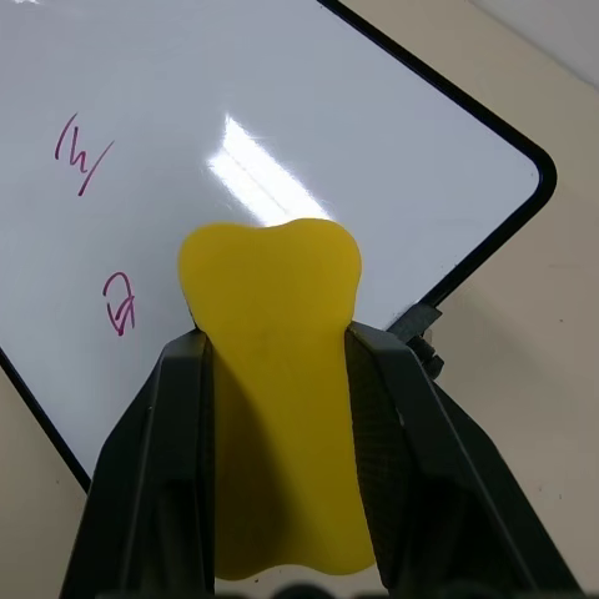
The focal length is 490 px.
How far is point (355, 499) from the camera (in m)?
0.09
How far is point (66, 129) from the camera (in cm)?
18.3
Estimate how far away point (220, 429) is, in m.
0.09
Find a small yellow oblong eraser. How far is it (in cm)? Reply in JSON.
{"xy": [276, 362], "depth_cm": 9.4}
